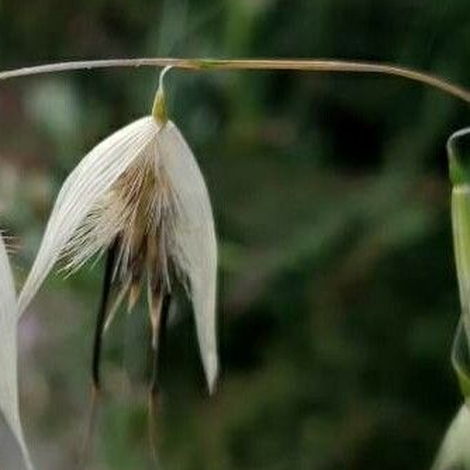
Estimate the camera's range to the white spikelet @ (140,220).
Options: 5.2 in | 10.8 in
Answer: 5.2 in
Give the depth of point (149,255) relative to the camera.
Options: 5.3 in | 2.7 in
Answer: 5.3 in
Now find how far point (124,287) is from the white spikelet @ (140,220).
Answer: 0.3 in.
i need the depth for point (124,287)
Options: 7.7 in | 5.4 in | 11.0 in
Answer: 5.4 in
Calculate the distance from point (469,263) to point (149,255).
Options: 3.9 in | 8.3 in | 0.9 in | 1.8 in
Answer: 0.9 in
